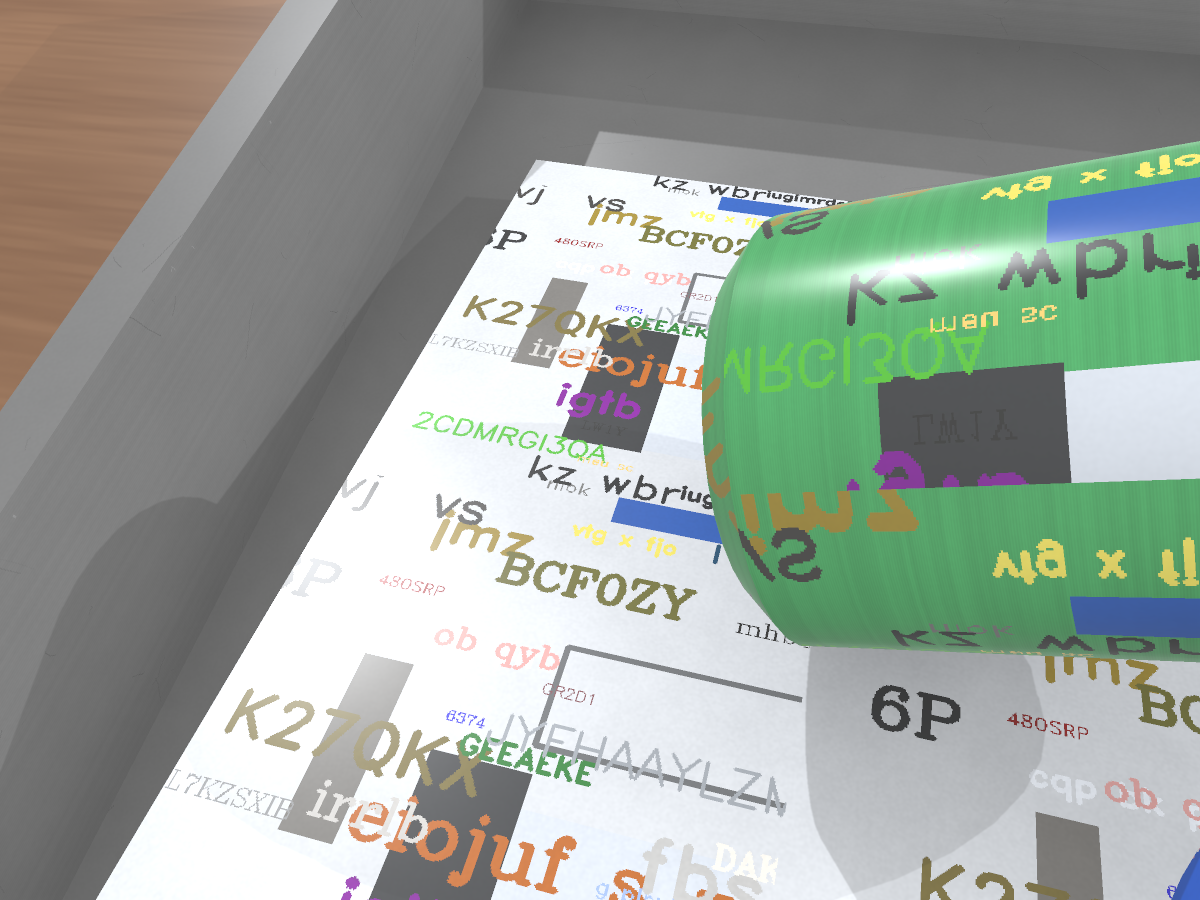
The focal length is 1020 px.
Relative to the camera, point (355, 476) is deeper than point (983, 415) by 8.7 cm.
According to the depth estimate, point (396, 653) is 18.3 cm from the camera.
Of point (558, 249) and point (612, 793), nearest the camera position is point (612, 793).
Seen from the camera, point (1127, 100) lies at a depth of 29.9 cm.
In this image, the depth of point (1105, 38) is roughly 30.9 cm.
